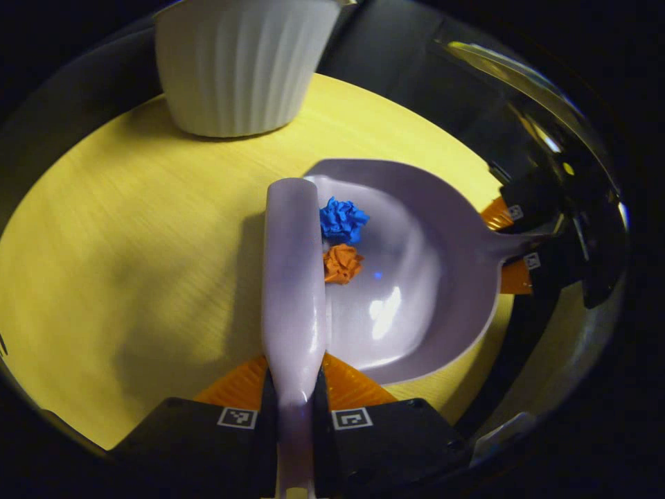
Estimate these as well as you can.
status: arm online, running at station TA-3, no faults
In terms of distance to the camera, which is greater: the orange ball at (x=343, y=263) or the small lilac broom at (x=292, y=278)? the orange ball
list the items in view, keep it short Dustpan, lilac handled tool, blue and orange crumpled bits, white ribbed pot, gripper fingers.
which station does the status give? TA-3
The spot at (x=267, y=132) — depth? 26.2 cm
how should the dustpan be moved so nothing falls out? Hold it by the handle and keep it level so the crumpled bits stay inside.
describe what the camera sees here A gripper holds a pale lilac handled tool over a matching dustpan with crumpled blue and orange bits in it, on a yellow surface near a white ribbed pot.
